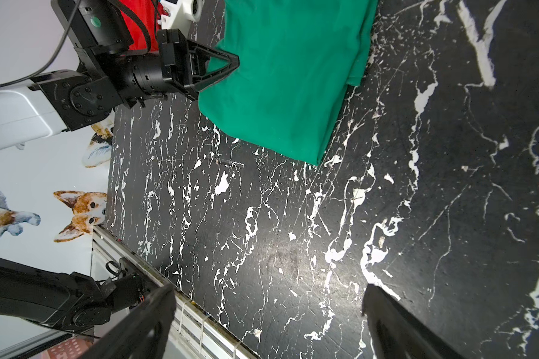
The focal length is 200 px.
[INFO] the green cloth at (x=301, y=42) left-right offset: 0.038 m right
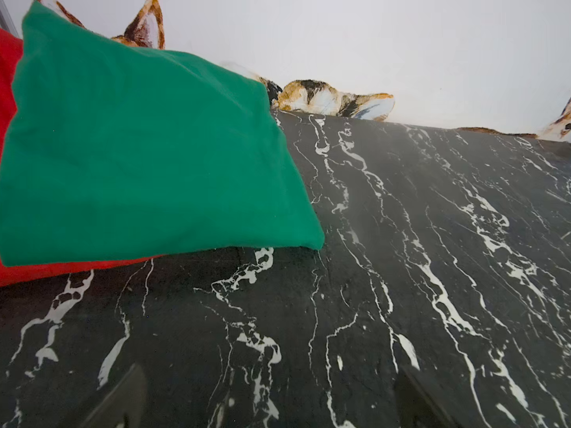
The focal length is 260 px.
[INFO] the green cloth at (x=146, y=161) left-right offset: 0.087 m left
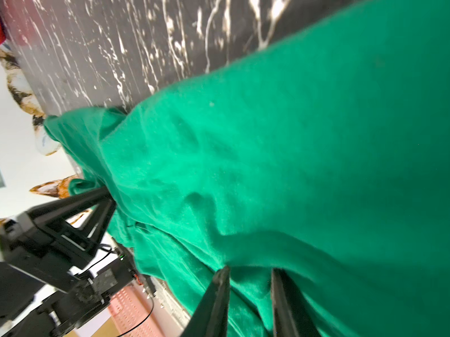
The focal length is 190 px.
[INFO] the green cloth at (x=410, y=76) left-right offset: 0.036 m right
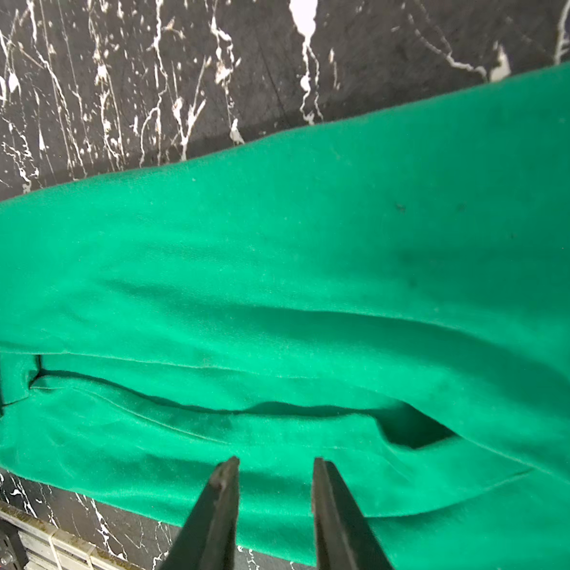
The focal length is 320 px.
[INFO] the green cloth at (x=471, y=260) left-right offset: 0.073 m right
